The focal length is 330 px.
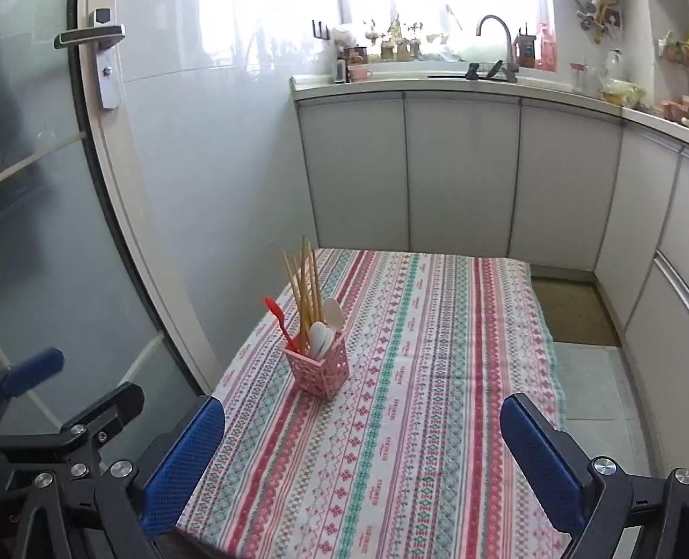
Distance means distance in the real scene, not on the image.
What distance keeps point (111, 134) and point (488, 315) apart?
77.3cm

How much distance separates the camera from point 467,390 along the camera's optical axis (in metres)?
0.503

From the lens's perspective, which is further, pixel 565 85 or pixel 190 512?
pixel 565 85

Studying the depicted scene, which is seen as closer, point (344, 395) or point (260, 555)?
point (260, 555)

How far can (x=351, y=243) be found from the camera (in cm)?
142.5

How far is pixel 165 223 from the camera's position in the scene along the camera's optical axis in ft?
2.155

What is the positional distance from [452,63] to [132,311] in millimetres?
1634

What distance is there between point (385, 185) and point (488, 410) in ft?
3.133

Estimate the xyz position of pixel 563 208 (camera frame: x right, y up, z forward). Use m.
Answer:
(0.816, 0.284, 1.029)

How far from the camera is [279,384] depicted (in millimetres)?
565

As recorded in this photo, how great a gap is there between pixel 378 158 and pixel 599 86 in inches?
44.93

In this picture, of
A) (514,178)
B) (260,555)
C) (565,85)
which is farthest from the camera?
(565,85)

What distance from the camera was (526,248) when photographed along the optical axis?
117.4 cm

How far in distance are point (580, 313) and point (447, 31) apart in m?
1.474

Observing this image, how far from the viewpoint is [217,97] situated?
2.424ft

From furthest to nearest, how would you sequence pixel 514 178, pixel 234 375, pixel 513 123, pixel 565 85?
pixel 565 85 > pixel 514 178 > pixel 513 123 > pixel 234 375

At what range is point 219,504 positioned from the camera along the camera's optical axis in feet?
1.242

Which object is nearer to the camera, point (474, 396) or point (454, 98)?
point (474, 396)

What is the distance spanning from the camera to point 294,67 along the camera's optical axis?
1074 mm

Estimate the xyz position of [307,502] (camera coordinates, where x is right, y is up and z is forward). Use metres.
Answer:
(-0.056, -0.306, 0.379)

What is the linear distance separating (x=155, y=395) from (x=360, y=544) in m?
0.433

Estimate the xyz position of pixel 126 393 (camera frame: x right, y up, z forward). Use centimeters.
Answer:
(-11.6, -5.7, 13.9)

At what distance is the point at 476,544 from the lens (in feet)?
0.965
